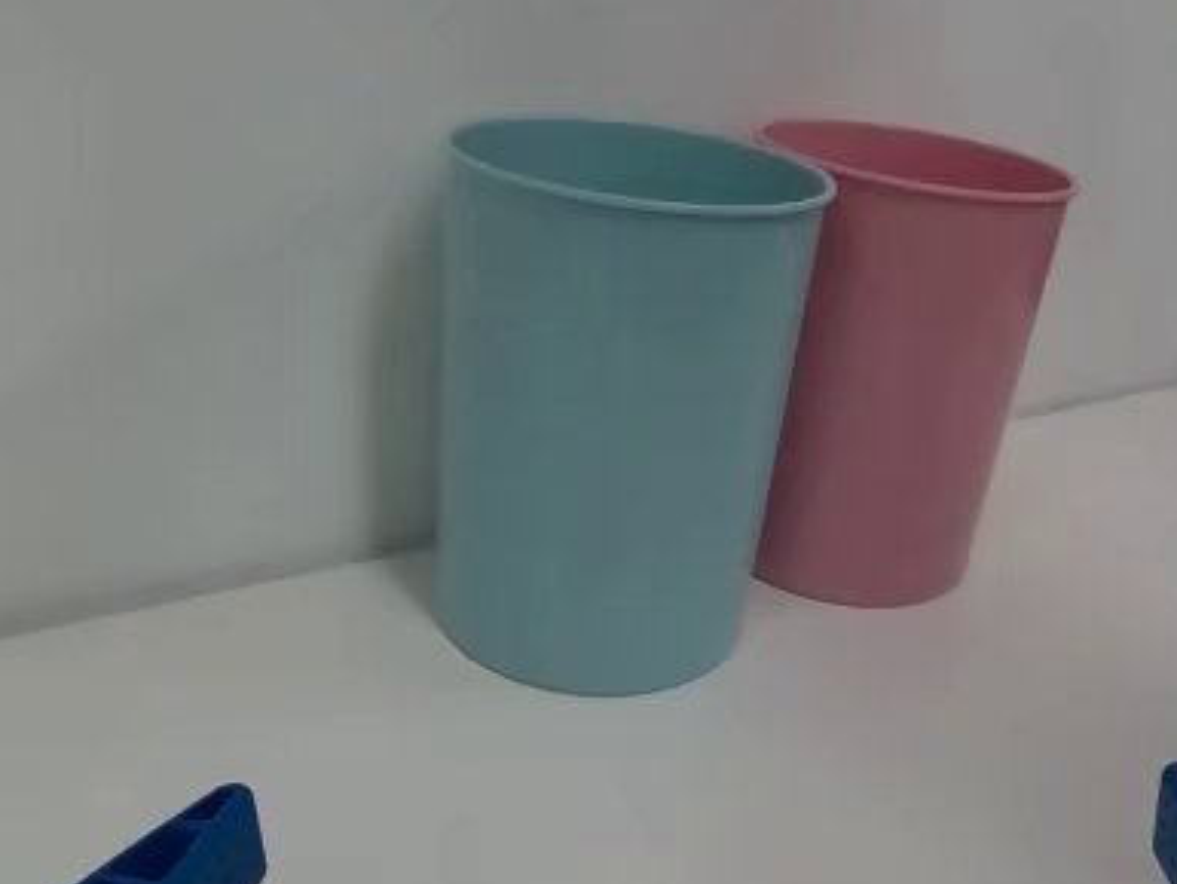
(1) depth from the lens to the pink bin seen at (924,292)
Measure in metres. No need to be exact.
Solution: 0.54 metres.
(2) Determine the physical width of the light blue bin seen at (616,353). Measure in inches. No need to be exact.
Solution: 5 inches.
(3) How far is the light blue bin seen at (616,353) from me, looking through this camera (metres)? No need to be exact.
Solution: 0.44 metres.
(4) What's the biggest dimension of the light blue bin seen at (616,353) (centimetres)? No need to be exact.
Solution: 26 centimetres.
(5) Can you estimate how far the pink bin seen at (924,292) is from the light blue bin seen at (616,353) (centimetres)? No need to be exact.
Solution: 16 centimetres.
